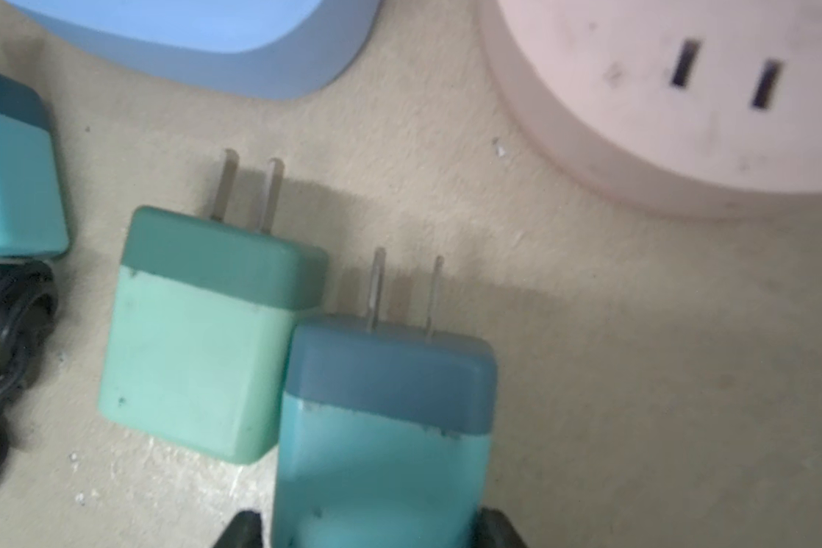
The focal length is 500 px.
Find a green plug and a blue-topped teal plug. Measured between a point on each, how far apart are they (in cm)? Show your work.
Green plug: pixel (198, 348), depth ~ 10.2 cm
Blue-topped teal plug: pixel (381, 440), depth ~ 9.3 cm
Offset across the image ~ 4.0 cm
Depth offset = 10.2 - 9.3 = 0.9 cm
Distance = sqrt(offset across the image**2 + depth offset**2) = sqrt(4.0**2 + 0.9**2) = 4.1 cm
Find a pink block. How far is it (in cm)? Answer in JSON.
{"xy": [742, 20], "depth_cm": 8.1}
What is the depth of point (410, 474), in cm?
9.2
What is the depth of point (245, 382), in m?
0.101
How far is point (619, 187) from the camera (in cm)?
10.1
